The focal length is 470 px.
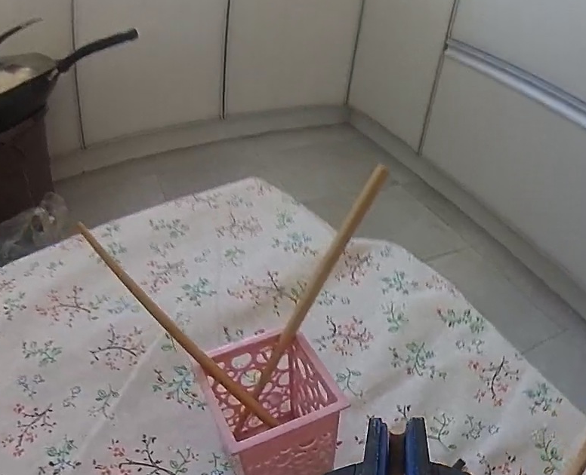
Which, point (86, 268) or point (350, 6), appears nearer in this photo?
point (86, 268)

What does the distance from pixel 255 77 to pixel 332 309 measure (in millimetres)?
994

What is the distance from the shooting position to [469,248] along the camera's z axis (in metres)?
1.013

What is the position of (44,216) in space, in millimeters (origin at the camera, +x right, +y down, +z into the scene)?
(-434, -53, 729)

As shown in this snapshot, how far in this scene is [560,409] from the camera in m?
0.360

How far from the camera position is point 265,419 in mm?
301

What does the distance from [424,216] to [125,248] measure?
787 mm

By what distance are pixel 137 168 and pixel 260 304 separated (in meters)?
0.926

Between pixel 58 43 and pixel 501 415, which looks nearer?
pixel 501 415

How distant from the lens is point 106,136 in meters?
1.196

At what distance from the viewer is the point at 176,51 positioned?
1.143 meters

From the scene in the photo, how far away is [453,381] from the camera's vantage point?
39.2cm

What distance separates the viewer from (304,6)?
120.8 cm

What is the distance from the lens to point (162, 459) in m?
0.330

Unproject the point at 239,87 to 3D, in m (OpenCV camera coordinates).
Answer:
(-0.166, -0.430, 1.292)

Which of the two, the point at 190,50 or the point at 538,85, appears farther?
the point at 190,50

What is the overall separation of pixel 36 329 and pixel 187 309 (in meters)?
0.168
